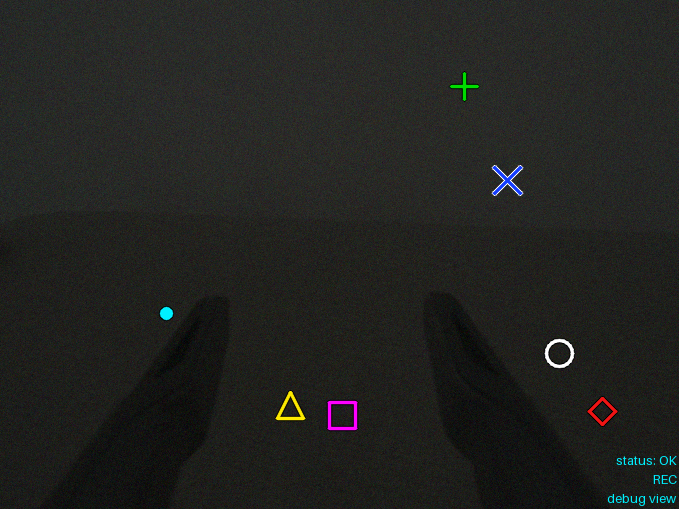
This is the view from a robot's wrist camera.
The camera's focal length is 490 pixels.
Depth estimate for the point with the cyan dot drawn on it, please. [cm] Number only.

30.9

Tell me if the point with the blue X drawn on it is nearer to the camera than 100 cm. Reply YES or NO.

YES.

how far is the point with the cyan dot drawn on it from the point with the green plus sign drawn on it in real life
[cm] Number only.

37.2

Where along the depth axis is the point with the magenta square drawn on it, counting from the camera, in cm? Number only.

21.2

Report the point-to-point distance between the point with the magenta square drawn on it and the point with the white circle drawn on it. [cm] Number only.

10.8

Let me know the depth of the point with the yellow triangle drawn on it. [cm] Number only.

22.2

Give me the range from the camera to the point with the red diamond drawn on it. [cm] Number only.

19.5

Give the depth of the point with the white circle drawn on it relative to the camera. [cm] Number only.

22.9

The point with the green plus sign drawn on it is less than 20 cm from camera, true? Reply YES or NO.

NO.

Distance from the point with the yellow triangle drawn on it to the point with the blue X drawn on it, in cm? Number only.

39.7

